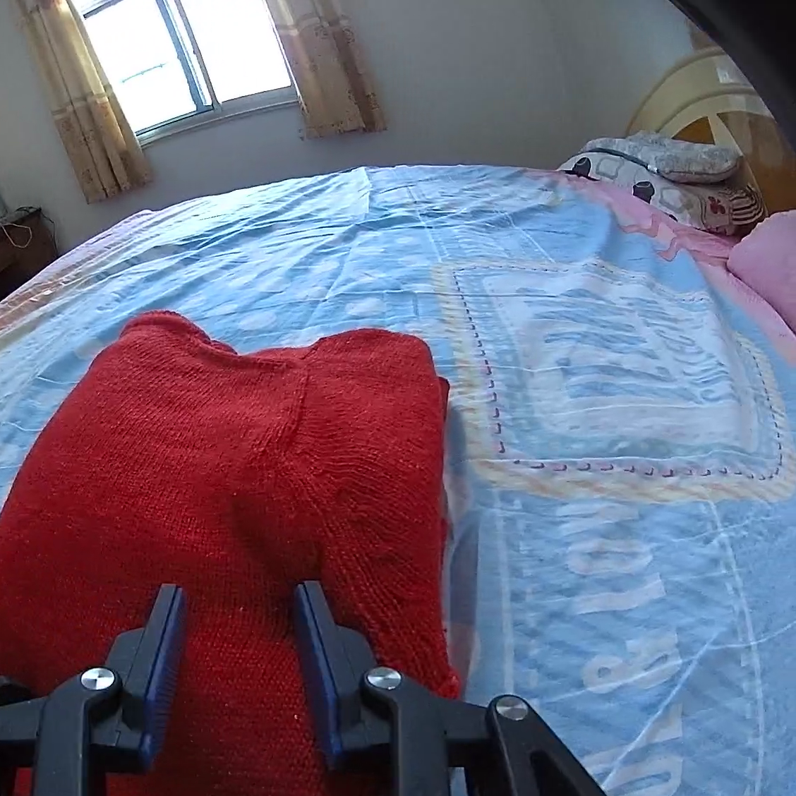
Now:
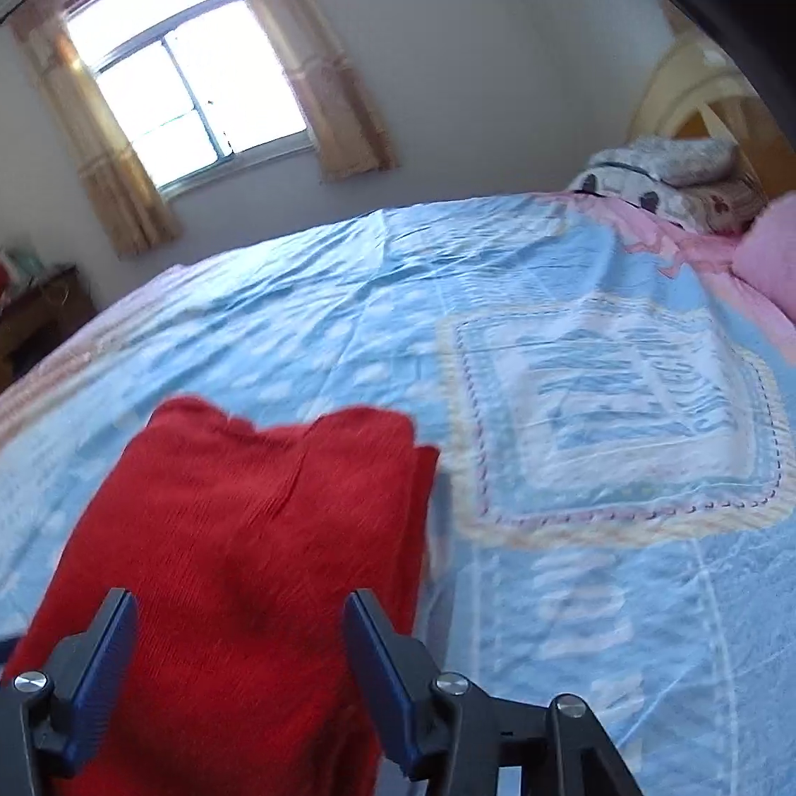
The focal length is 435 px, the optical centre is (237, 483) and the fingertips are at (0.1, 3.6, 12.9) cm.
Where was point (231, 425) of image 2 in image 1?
[214, 346]
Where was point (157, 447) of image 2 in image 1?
[130, 362]
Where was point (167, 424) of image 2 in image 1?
[142, 339]
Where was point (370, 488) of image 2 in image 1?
[398, 415]
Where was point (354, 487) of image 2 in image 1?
[379, 414]
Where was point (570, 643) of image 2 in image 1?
[603, 598]
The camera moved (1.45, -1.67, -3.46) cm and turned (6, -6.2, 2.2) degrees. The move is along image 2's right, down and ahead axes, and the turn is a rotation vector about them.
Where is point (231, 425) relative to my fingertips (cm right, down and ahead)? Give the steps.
In image 1: (214, 346)
Lens distortion: too large to triangulate
Depth ≈ 30.1 cm
Right of the camera = (x - centre x) * depth / focal length = (231 - 237) * 30.1 / 435 = -0.4 cm
Down from the camera = (y - centre y) * depth / focal length = (425 - 483) * 30.1 / 435 = -4.0 cm
From the fingertips = (right, down, depth) - fingertips = (-0.4, -4.0, 30.1) - (0.1, 3.6, 12.9) = (-0.5, -7.6, 17.2) cm
Is that point where the fingertips would close? no
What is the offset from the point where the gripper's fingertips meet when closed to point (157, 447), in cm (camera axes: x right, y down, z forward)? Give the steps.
In image 1: (130, 362)
Lens distortion: too large to triangulate
Depth ≈ 28.6 cm
Right of the camera = (x - centre x) * depth / focal length = (157 - 237) * 28.6 / 435 = -5.3 cm
Down from the camera = (y - centre y) * depth / focal length = (447 - 483) * 28.6 / 435 = -2.4 cm
From the fingertips = (right, down, depth) - fingertips = (-5.3, -2.4, 28.6) - (0.1, 3.6, 12.9) = (-5.4, -6.0, 15.7) cm
Is that point where the fingertips would close? no
